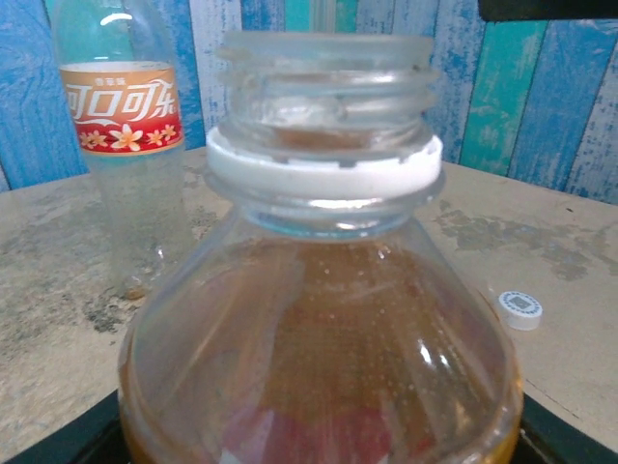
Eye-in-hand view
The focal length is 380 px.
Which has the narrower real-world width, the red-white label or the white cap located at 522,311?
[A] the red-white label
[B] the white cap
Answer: B
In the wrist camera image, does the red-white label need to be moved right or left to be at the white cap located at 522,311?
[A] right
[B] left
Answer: A
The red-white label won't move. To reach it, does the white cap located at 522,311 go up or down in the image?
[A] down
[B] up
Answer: B
